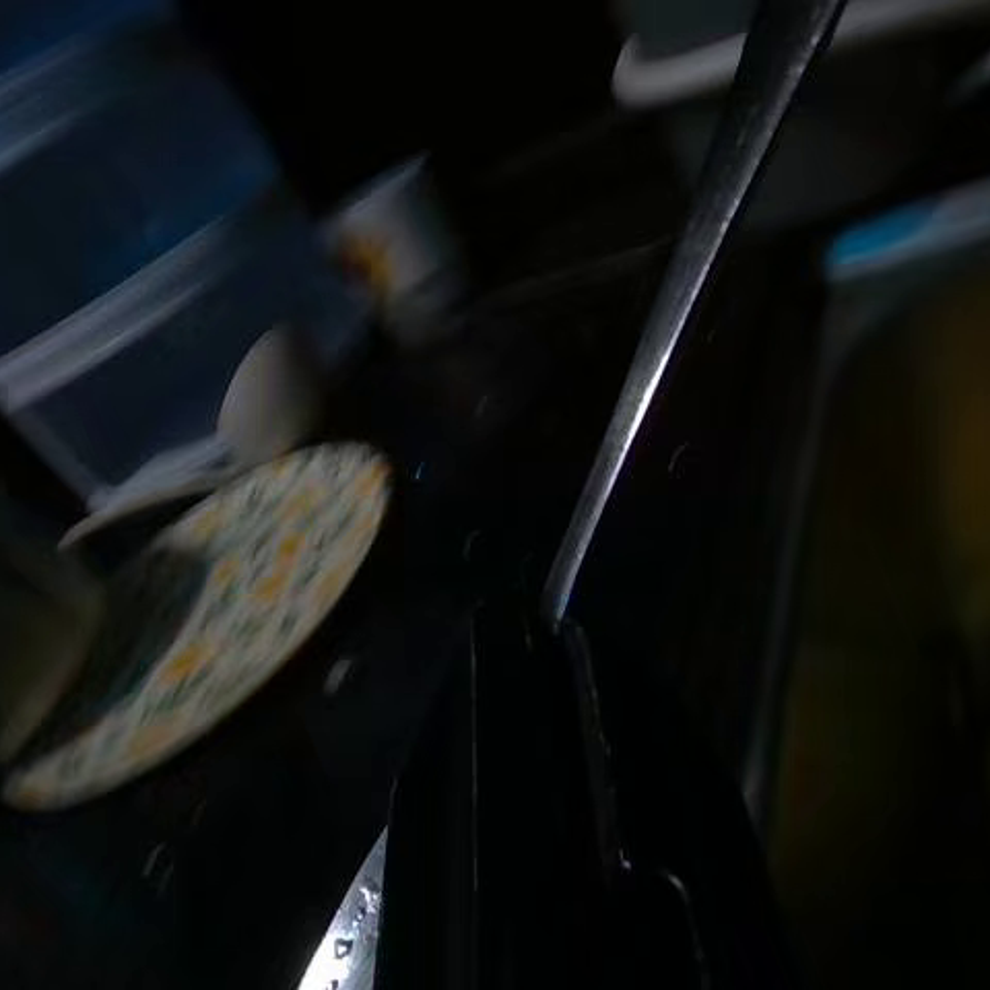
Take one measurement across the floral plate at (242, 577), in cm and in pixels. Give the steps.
Real span ≈ 19.0 cm
Endpoints: (14, 806), (370, 450)
Span in pixels = √((370 − 14)² + (806 − 450)²) = 503 px
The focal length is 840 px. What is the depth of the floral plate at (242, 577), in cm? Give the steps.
Depth = focal length × real span ÷ span in pixels = 840 × 19.0 ÷ 503 = 31.7 cm
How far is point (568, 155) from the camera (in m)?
0.498
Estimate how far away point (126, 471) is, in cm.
52.8
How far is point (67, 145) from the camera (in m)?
0.434
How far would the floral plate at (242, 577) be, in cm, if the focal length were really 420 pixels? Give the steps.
Depth = focal length × real span ÷ span in pixels = 420 × 19.0 ÷ 503 = 15.9 cm
